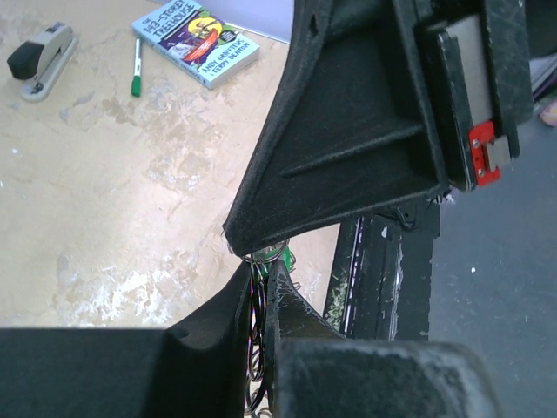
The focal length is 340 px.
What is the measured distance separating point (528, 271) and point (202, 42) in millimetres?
669

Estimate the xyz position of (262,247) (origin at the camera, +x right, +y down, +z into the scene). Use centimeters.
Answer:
(-0.8, 1.4, 13.2)

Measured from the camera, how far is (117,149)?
0.504 metres

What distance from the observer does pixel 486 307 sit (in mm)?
475

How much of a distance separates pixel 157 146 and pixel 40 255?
215 mm

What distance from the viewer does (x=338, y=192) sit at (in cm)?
12.5

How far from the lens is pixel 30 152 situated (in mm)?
478

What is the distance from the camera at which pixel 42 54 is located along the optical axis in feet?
1.668

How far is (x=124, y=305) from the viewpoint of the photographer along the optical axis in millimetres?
405

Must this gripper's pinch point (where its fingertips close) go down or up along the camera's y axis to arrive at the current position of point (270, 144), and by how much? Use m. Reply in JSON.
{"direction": "up", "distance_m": 0.047}

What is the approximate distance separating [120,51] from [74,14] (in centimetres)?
13.1

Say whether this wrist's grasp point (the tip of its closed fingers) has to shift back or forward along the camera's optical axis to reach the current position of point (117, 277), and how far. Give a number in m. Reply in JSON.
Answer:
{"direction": "forward", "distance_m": 0.271}

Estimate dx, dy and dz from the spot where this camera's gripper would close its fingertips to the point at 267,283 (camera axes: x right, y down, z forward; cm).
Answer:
(0.3, 0.1, -2.7)

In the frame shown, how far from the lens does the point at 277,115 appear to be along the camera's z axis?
0.366 feet

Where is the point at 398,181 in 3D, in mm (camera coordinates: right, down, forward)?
(41, -11, 121)

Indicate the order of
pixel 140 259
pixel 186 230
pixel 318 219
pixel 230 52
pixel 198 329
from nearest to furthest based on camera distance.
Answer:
1. pixel 198 329
2. pixel 318 219
3. pixel 140 259
4. pixel 186 230
5. pixel 230 52

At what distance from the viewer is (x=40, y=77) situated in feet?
1.716

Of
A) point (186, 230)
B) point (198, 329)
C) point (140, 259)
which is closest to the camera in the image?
point (198, 329)

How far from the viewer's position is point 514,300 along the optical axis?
488 millimetres

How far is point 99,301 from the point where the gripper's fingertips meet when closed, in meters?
0.341

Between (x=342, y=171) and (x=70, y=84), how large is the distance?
59.6 cm

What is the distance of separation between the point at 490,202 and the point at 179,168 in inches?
20.11

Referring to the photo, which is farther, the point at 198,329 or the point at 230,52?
the point at 230,52

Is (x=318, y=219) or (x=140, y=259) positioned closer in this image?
(x=318, y=219)

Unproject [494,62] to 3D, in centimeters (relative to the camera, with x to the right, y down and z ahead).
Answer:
(5.7, -4.0, 8.9)

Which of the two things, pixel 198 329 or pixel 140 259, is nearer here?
pixel 198 329

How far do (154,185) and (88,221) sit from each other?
0.098 meters
